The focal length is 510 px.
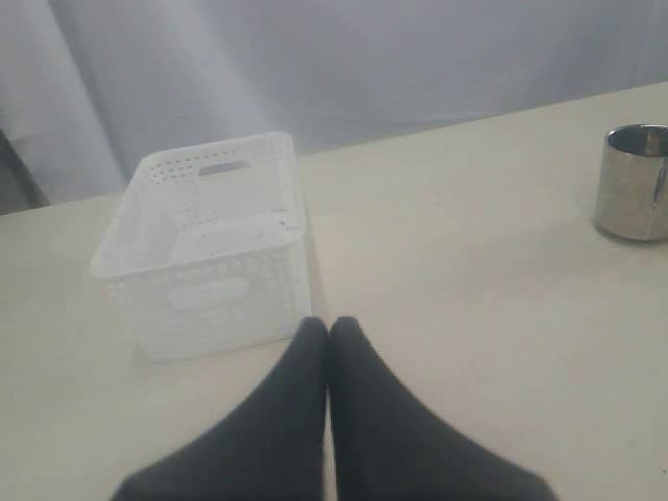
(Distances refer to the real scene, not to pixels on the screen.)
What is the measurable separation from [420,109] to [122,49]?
0.46 m

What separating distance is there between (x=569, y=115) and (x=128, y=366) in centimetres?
59.7

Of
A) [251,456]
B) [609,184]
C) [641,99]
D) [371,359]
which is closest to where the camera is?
[251,456]

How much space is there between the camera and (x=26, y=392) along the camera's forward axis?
1.261 feet

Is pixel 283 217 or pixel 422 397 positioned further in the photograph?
pixel 283 217

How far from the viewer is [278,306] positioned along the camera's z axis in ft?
1.21

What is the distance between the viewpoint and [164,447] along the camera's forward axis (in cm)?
32.7

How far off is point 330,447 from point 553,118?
670 millimetres

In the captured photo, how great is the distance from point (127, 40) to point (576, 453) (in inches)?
27.53

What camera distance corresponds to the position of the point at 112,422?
0.35 m

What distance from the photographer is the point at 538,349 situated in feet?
1.15

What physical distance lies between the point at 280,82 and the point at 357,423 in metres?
0.75

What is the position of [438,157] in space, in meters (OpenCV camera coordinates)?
(0.130, -0.086, 0.626)

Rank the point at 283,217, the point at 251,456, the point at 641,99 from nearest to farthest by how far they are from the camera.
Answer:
the point at 251,456 → the point at 283,217 → the point at 641,99

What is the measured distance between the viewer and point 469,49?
2.662ft

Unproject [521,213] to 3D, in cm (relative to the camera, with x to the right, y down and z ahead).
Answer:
(18.1, -1.3, 49.4)

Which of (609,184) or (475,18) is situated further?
(475,18)

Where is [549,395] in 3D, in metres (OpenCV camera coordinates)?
(0.133, 0.103, 0.318)

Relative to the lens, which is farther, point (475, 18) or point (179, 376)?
point (475, 18)

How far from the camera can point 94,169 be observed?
2.574 ft

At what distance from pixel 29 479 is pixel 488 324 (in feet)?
1.04

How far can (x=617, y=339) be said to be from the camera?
347mm

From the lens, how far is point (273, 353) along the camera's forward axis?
38.2cm
